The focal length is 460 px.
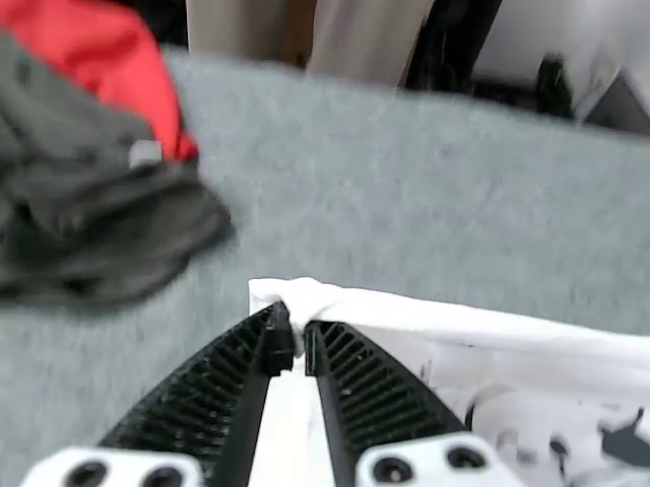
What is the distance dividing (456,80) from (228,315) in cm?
123.4

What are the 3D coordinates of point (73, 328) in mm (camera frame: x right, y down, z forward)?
(-129, 48, 251)

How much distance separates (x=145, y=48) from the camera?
0.383 meters

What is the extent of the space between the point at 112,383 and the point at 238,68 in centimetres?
30.0

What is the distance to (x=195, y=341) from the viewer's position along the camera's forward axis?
9.97 inches

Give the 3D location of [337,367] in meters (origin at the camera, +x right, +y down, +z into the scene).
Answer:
(0.006, 0.030, 0.107)

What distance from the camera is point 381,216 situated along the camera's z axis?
324 mm

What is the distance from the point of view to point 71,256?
10.23 inches

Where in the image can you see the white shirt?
[427, 329]

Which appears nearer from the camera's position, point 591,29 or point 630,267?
point 630,267

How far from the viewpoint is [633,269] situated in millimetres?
316

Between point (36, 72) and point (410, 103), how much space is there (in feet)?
0.949

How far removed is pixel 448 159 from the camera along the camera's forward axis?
37.1 centimetres

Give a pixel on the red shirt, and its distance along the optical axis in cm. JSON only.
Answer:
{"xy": [96, 61], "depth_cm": 35.2}

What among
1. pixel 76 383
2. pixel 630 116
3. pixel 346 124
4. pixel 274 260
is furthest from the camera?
pixel 630 116

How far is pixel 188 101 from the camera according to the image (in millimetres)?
386

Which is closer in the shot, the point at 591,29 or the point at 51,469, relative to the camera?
the point at 51,469

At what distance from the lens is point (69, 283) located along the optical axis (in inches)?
10.03
